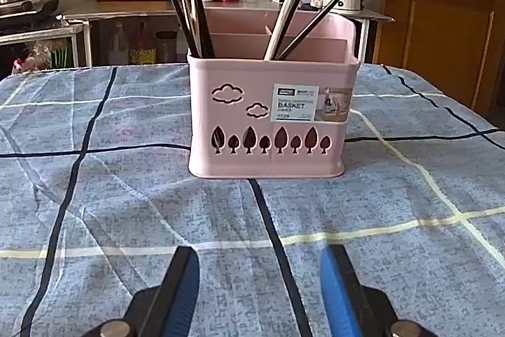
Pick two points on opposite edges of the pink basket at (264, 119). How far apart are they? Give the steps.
Actual size ≈ 13.9 cm
Edges: (191, 93), (352, 93)
Apparent size = 352 − 191 = 161 px
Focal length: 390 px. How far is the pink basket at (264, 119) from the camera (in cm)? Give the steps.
Distance = focal length × actual size / apparent size = 390 × 13.9 / 161 = 33.7 cm
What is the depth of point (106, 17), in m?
1.15
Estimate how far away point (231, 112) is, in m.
0.33
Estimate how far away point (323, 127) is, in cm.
34.5
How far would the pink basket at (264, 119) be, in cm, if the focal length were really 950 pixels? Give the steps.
Distance = focal length × actual size / apparent size = 950 × 13.9 / 161 = 82.0 cm
